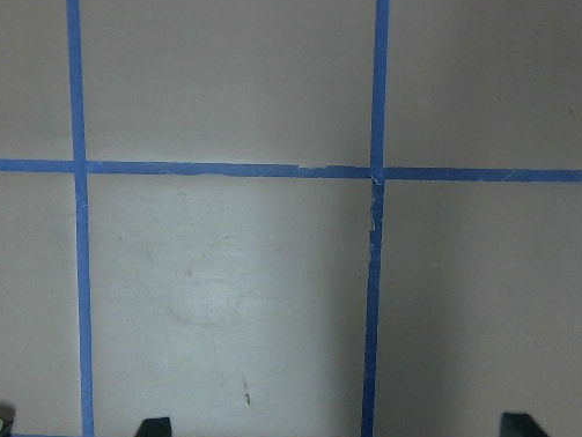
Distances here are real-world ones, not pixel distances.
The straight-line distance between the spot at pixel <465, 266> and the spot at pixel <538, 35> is 19 centimeters.
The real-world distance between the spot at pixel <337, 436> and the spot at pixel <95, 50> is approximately 38 centimeters.
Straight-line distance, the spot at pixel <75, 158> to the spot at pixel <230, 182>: 13 centimeters.
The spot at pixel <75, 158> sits 44 centimeters from the camera.
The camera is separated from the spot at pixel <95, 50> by 43 centimeters.
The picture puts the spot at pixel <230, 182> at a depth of 43 centimeters.
